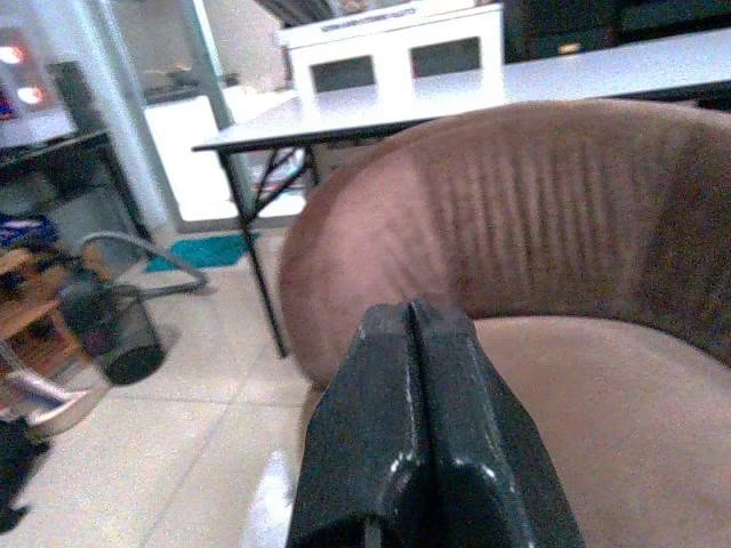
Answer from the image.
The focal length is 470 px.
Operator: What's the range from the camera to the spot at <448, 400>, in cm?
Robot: Around 6.4 cm
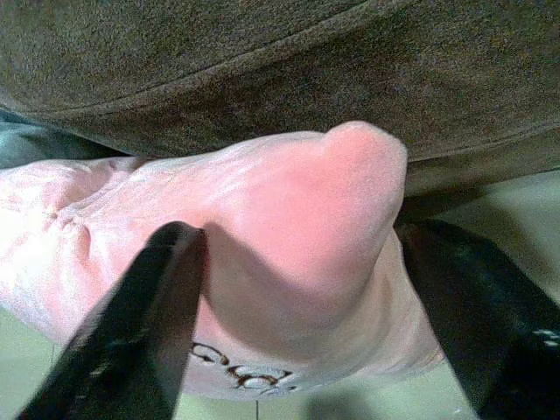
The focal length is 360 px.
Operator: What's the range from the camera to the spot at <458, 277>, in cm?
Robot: Around 7.5 cm
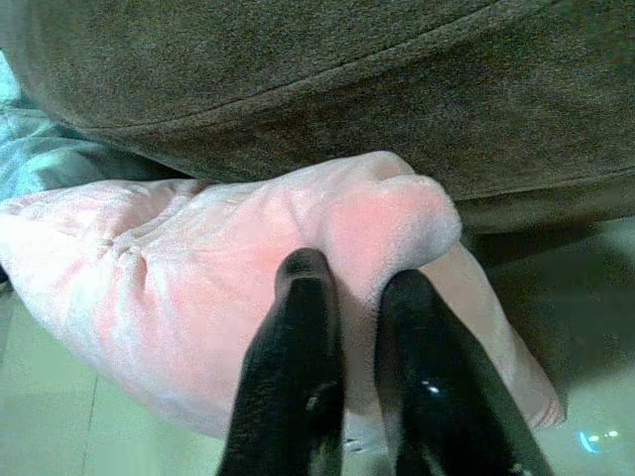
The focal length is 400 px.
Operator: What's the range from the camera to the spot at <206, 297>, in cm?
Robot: Around 13.6 cm
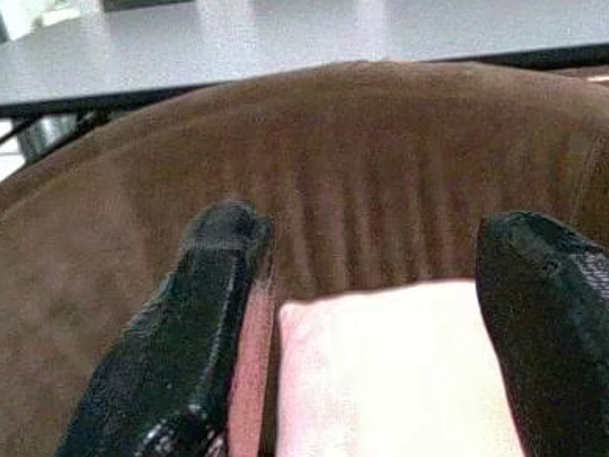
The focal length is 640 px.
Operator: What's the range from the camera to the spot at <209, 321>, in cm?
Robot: Around 6.7 cm
